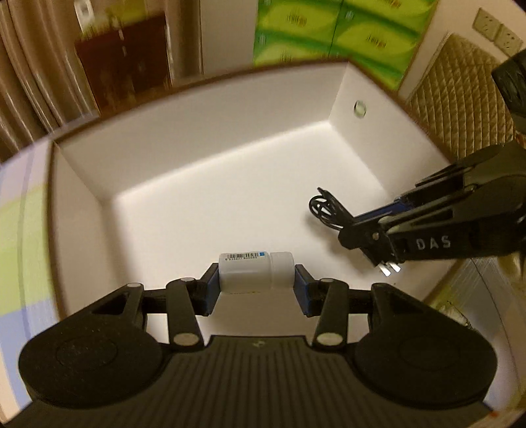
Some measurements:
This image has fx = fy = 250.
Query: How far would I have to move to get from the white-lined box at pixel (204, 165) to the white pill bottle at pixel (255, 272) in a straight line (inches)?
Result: roughly 7 in
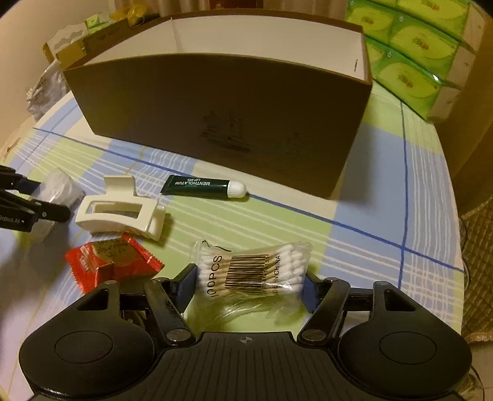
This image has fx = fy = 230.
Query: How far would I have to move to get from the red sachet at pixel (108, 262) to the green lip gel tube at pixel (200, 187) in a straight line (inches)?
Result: roughly 4 in
